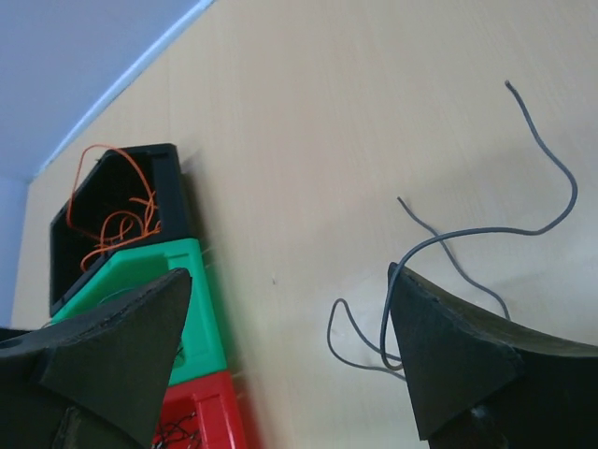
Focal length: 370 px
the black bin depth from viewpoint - 374 millimetres
